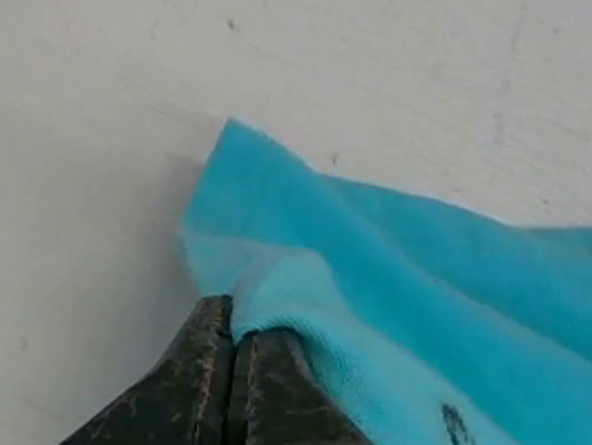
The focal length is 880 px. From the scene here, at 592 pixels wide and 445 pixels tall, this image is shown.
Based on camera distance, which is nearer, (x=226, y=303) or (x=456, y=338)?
(x=226, y=303)

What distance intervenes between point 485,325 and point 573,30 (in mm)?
139

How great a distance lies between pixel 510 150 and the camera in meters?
0.329

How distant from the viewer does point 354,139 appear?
32.3 cm

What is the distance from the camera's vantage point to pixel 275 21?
13.20 inches

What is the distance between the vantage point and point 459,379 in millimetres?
272

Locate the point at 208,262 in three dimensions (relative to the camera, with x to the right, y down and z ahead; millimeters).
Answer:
(-27, 13, 276)

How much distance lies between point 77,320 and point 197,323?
0.167 meters

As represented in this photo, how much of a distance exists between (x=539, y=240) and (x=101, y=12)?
0.591 feet

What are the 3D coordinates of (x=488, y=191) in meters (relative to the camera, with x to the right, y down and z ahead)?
(0.070, -0.011, 0.322)

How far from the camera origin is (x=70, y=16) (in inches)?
12.82

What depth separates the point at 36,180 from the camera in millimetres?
304

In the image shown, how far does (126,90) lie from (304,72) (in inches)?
2.62

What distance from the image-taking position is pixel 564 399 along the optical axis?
0.905 ft

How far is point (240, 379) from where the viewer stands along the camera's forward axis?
109mm

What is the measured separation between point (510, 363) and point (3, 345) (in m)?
0.163

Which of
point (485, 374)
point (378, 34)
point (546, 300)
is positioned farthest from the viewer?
point (378, 34)

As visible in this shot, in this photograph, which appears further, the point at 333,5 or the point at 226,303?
the point at 333,5

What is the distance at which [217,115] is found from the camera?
320mm

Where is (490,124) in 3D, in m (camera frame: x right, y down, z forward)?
(0.073, -0.037, 0.332)

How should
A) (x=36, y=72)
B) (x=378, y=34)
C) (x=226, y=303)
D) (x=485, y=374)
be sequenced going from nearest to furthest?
(x=226, y=303)
(x=485, y=374)
(x=36, y=72)
(x=378, y=34)

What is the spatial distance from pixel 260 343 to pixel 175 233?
7.30 inches

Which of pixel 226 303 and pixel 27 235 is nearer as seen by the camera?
pixel 226 303
